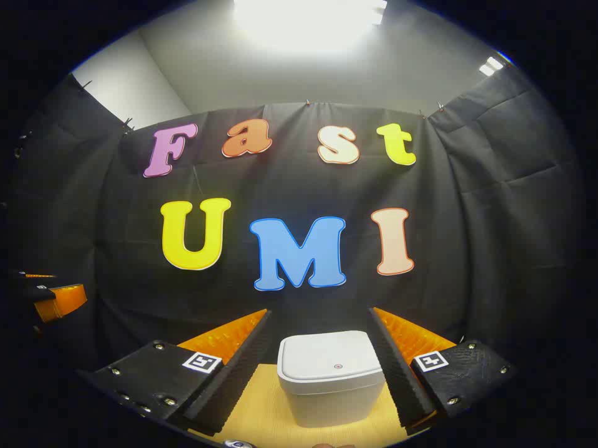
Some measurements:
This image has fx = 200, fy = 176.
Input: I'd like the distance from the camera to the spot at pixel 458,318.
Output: 60 centimeters
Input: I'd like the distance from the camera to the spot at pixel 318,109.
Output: 92 centimeters
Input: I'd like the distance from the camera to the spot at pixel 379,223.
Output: 77 centimeters
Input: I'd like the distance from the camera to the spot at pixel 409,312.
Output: 68 centimeters
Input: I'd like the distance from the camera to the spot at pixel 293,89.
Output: 90 centimeters
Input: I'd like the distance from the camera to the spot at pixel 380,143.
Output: 89 centimeters
